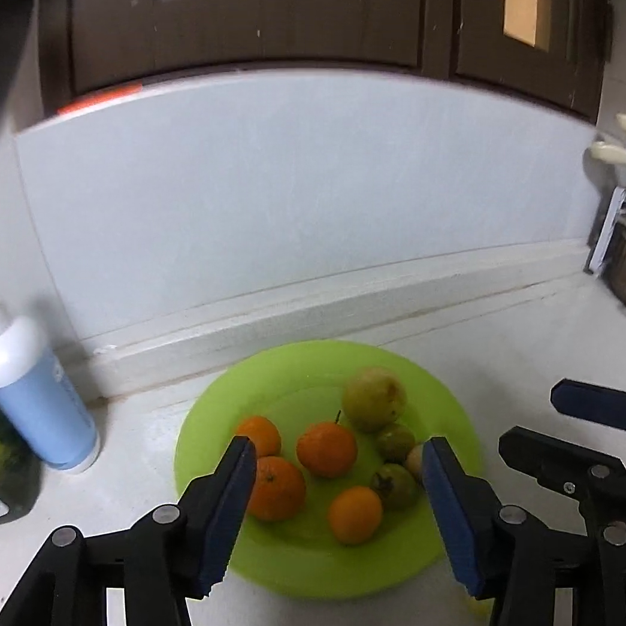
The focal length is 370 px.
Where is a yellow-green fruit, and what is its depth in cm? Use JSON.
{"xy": [374, 396], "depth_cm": 25.5}
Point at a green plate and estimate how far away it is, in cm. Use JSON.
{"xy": [295, 383], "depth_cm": 31.1}
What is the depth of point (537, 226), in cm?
43.0
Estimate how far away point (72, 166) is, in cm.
18.3
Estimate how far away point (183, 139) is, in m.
0.212
